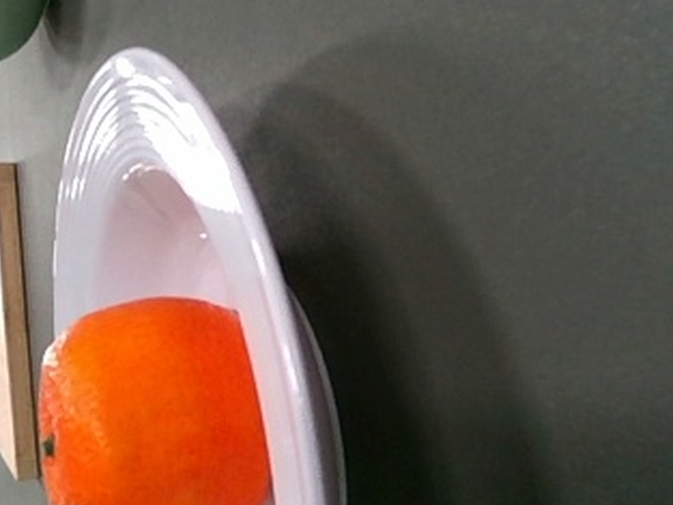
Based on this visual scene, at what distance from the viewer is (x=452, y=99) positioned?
0.510 feet

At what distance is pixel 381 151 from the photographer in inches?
6.98

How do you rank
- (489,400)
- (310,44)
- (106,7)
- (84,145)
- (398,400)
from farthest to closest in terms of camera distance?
(106,7), (84,145), (310,44), (398,400), (489,400)

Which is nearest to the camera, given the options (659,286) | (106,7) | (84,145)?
(659,286)

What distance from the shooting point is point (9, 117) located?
605 millimetres

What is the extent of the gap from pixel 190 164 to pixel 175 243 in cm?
7.7

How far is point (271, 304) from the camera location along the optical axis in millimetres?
137

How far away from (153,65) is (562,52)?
0.327 feet

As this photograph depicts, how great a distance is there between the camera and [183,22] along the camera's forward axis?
0.900ft

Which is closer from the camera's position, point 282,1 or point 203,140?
point 203,140

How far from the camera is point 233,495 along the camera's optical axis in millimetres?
198

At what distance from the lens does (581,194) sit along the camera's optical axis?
0.427ft

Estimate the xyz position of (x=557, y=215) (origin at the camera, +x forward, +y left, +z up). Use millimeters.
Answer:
(135, -35, 6)

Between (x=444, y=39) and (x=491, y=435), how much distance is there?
0.241ft

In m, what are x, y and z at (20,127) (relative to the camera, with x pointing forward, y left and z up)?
(0.562, 0.218, 0.086)

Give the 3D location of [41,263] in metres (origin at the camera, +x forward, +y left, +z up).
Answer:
(0.538, 0.194, -0.007)

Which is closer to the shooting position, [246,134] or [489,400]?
[489,400]

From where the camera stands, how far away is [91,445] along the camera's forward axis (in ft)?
0.614

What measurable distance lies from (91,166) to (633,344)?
0.188 m

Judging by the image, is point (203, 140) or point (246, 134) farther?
point (246, 134)

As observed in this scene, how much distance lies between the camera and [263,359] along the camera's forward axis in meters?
0.141

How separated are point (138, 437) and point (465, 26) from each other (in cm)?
11.3

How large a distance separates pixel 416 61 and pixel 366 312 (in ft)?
0.183
